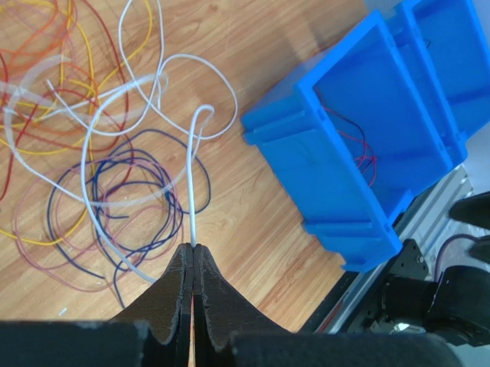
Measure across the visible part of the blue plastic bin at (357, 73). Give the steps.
Real span ≈ 17.5 cm
Opposite edges: (291, 196), (424, 106)
Span in the image = √((424 - 291)² + (196 - 106)²) = 161 px
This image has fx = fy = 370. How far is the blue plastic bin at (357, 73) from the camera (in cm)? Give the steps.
Distance = focal length · real span / span in the image = 370 · 17.5 / 161 = 40.2 cm
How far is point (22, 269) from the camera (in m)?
0.308
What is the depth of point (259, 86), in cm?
44.2
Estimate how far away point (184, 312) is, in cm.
8.3
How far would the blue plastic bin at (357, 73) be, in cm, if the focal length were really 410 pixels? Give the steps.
Distance = focal length · real span / span in the image = 410 · 17.5 / 161 = 44.6 cm
